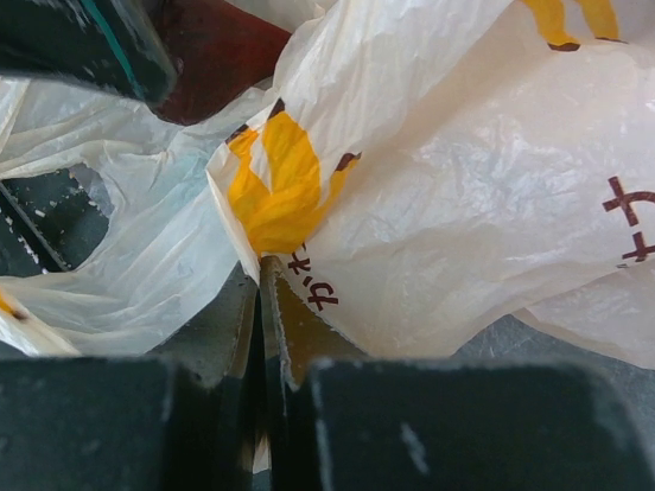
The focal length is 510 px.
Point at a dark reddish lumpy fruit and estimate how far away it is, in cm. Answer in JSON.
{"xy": [223, 43], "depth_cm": 18.4}
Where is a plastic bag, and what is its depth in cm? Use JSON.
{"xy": [498, 158], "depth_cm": 13.2}
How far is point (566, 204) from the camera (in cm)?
12.8
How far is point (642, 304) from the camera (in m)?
0.149
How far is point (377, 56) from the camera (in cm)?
11.5
